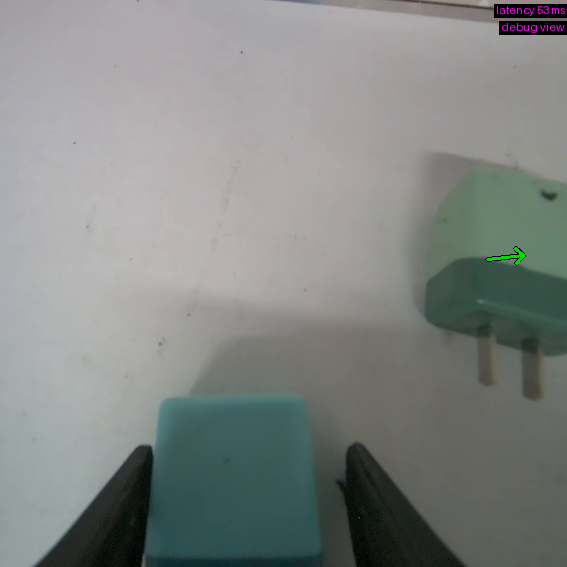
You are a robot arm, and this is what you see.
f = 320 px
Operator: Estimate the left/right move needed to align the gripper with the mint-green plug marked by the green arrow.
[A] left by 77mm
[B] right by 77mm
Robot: B
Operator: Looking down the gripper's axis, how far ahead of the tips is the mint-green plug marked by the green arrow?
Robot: 19mm
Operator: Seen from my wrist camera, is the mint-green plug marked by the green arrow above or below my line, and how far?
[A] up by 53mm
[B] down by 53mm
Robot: A
